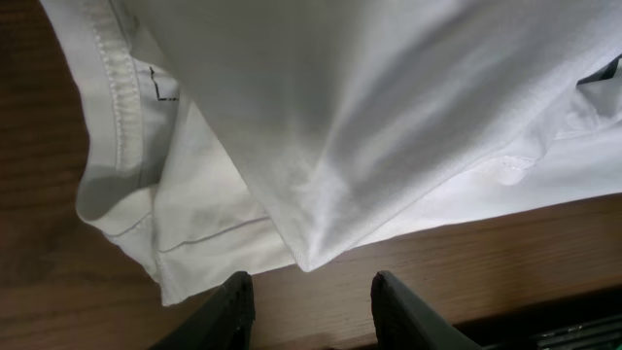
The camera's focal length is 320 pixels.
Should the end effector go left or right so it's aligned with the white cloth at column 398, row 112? right
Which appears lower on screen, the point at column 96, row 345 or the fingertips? the point at column 96, row 345
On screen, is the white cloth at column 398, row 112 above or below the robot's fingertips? above
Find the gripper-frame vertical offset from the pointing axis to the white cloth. up by 0.044 m
